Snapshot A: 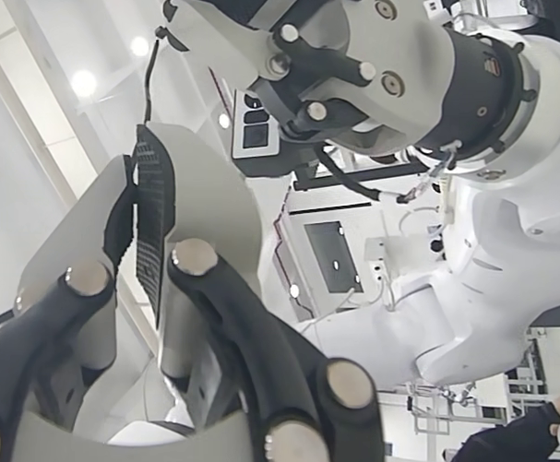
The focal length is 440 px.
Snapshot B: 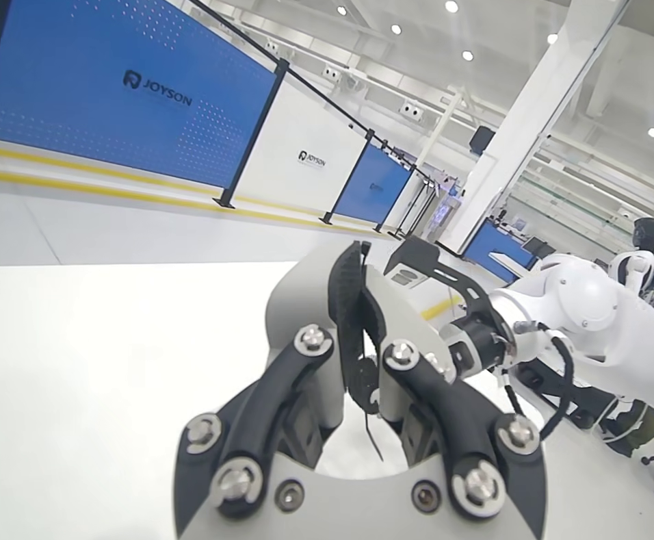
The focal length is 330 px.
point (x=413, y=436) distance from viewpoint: 8.4 cm
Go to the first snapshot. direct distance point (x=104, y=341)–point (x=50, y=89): 315.8 cm
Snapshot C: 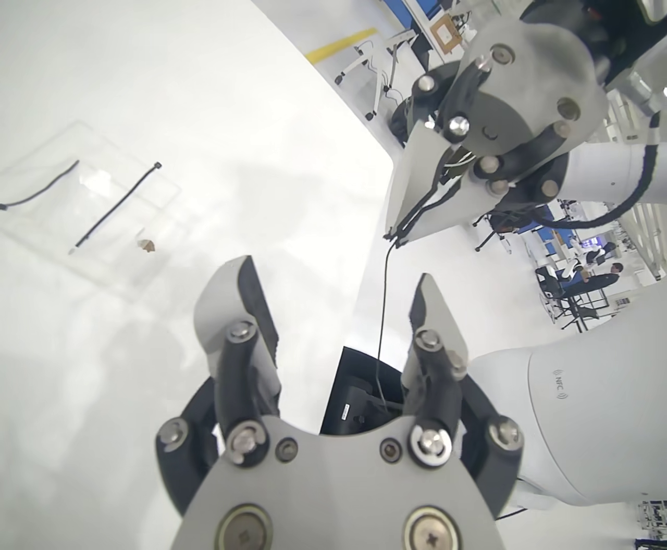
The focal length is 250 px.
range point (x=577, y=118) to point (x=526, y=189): 3.5 cm
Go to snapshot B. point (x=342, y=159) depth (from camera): 324.7 cm
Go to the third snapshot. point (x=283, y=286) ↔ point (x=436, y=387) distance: 25.1 cm
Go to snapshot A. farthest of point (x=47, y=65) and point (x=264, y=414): Point (x=47, y=65)
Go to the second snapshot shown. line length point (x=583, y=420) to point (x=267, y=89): 323.9 cm
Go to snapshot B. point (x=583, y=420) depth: 214.5 cm
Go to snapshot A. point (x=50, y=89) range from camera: 270.0 cm
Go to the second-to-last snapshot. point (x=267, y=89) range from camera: 224.2 cm
